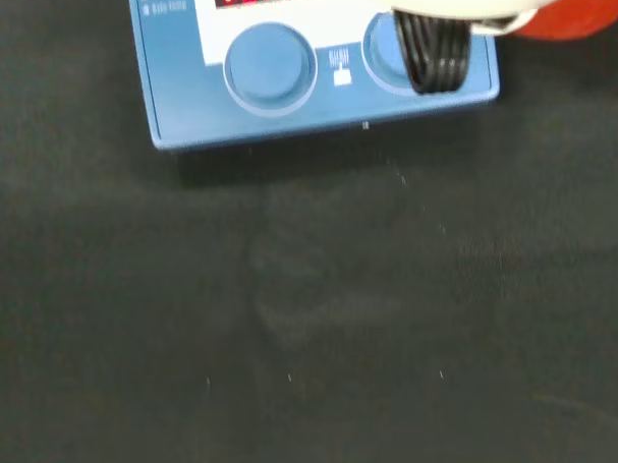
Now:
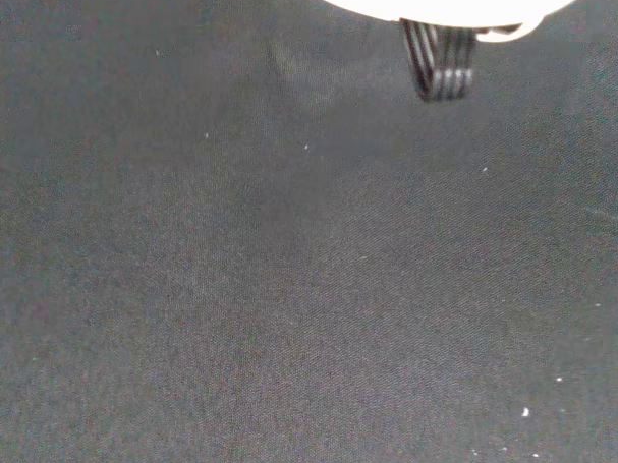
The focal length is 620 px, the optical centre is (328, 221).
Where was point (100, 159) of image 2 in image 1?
[117, 414]
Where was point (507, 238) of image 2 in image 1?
[469, 434]
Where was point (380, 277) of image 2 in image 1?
out of view
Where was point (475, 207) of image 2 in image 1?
[436, 409]
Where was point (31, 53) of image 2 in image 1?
[64, 337]
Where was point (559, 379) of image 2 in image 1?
out of view
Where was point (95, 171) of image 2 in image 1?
[113, 425]
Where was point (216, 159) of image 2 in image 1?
[211, 399]
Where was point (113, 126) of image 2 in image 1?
[127, 385]
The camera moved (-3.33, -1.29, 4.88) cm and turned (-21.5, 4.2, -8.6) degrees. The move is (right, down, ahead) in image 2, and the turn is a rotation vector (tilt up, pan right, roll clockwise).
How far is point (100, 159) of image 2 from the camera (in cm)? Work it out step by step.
Match in image 1: (117, 414)
Lens distortion: small
Corrected for the turn = (117, 414) rotated by (21.5, -4.2, 8.6) degrees = (64, 141)
Shift in x = 64 - 100 = -36 px
Pixels from centre = 64 - 328 = -264 px
Depth = (focal length · move right - pixels from centre · move ahead) / shift = (620 · (-3.33) - (-264) · 4.88) / (-36) = (-2064.6 - (-1288.32)) / (-36) = -776.28 / (-36) = 21.6 cm
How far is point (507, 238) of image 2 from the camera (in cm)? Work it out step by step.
Match in image 1: (469, 434)
Lens distortion: small
Corrected for the turn = (469, 434) rotated by (21.5, -4.2, 8.6) degrees = (401, 207)
Shift in x = 401 - 507 = -106 px
Pixels from centre = 401 - 328 = 73 px
Depth = (focal length · move right - pixels from centre · move ahead) / shift = (620 · (-3.33) - 73 · 4.88) / (-106) = (-2064.6 - 356.24) / (-106) = -2420.84 / (-106) = 22.8 cm
